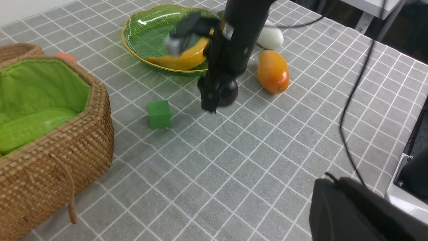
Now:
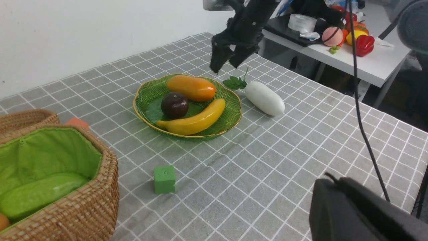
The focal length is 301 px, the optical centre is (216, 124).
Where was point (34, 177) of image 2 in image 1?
[23, 112]
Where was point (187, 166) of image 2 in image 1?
[182, 102]
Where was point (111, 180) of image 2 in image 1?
[102, 112]
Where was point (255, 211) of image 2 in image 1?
[252, 144]
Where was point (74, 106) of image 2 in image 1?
[59, 41]
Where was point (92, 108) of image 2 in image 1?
[79, 43]
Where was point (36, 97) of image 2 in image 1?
[18, 31]
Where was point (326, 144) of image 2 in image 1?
[324, 78]
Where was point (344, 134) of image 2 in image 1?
[344, 68]
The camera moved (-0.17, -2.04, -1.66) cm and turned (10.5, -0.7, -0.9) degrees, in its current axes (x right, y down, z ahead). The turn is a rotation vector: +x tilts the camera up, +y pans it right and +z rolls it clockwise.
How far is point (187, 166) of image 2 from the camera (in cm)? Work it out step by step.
In image 1: (182, 102)
Lens distortion: small
With the camera's turn undone = (182, 102) rotated by (-10.5, 0.7, 0.9) degrees = (186, 157)
Shift in y = 157 − 166 = -9 px, too small to triangulate
Estimated depth ≈ 59.5 cm
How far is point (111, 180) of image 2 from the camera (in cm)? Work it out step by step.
In image 1: (102, 112)
Lens distortion: small
With the camera's turn undone = (102, 112) rotated by (-10.5, 0.7, 0.9) degrees = (105, 166)
Shift in y = 166 − 180 = -14 px
Pixels from centre = 166 − 124 = 42 px
Depth = (focal length × move down − pixels from centre × move ahead) ÷ shift = (301 × (-2.04) − 42 × (-1.66)) ÷ (-14) = (-614.04 − (-69.72)) ÷ (-14) = -544.32 ÷ (-14) = 38.9 cm
